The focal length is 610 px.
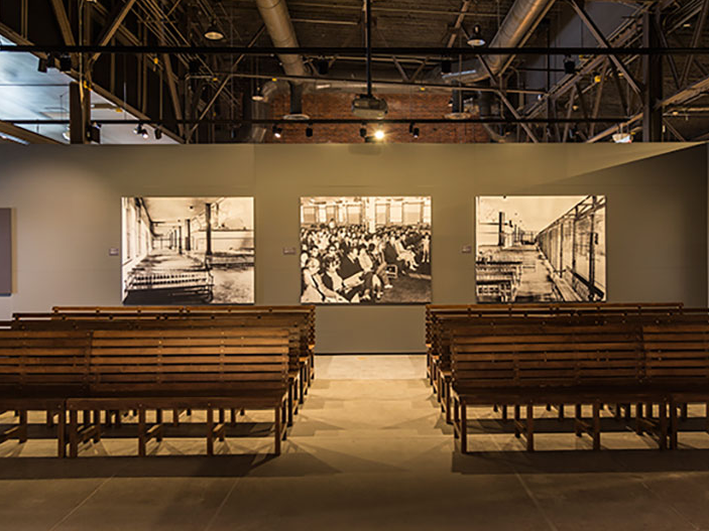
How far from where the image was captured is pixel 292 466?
14.3 ft

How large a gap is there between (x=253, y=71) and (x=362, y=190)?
7.74 m

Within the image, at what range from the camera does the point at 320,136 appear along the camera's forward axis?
1917 centimetres

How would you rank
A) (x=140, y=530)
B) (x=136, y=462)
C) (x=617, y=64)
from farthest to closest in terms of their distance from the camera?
(x=617, y=64), (x=136, y=462), (x=140, y=530)

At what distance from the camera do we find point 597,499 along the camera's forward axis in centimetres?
363

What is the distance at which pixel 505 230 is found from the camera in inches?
379

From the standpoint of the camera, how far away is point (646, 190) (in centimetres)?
953

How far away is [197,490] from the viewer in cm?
391

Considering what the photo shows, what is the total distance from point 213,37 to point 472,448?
8.90m

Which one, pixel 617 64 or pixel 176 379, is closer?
pixel 176 379

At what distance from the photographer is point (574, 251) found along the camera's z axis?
31.4ft

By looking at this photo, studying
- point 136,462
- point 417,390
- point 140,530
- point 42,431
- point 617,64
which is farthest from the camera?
point 617,64

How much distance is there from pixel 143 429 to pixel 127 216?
583cm

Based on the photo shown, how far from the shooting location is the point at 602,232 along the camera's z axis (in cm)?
953

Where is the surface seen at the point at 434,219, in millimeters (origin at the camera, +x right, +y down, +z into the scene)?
(1281, -744, 9673)

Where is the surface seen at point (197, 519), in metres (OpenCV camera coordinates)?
(-0.88, 1.43, 3.46)

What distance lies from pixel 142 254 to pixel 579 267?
22.8 ft

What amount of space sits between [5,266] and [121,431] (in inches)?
224

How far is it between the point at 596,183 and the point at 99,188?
789 centimetres

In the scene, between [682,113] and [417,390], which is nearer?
[417,390]

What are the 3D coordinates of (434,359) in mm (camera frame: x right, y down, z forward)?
(882, 1032, 6669)

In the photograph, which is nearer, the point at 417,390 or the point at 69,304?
the point at 417,390

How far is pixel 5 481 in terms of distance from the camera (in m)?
4.15
